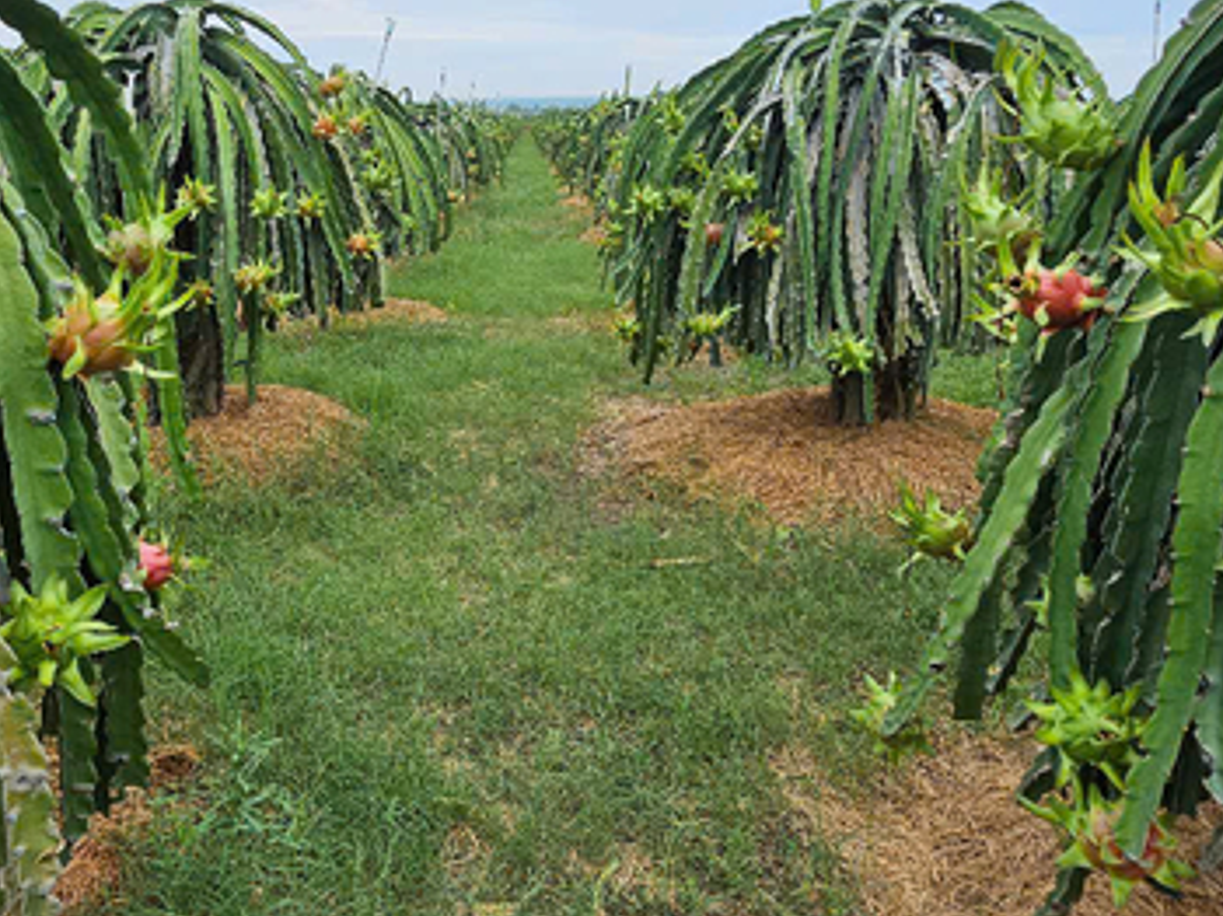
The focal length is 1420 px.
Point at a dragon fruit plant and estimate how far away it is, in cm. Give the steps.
Position in the image: (826, 183)
Edge pixels: (602, 246), (1098, 92)
Size in pixels = sqrt((1098 - 602)^2 + (246 - 92)^2) = 519 px
True size ≈ 163.0 cm
Distance = focal length * true size / size in pixels = 1420 * 163.0 / 519 = 446.0 cm
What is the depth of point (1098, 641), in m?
2.039
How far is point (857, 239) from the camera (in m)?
4.298
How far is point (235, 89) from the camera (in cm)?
473.3
